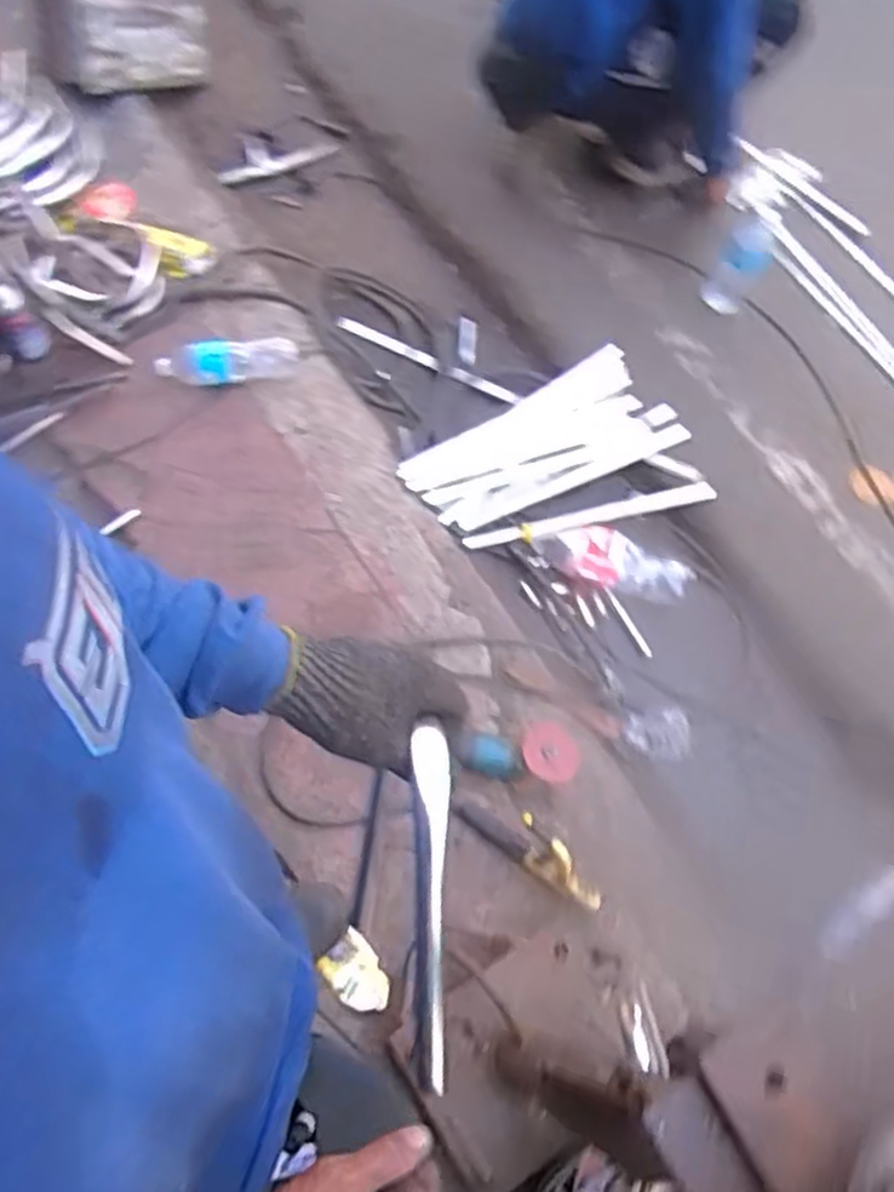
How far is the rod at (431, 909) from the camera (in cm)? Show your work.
Edges: (431, 721), (438, 1097)
True span ≈ 23.6 cm
Apparent span = sqrt((438 - 431)^2 + (1097 - 721)^2) = 376 px
Focal length ≈ 880 px
Depth = focal length * true span / apparent span = 880 * 23.6 / 376 = 55.2 cm
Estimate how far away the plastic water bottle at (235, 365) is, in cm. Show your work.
Edges: (153, 365), (299, 360)
True span ≈ 27.9 cm
Apparent span = sqrt((299 - 153)^2 + (365 - 360)^2) = 146 px
Depth = focal length * true span / apparent span = 880 * 27.9 / 146 = 168.2 cm
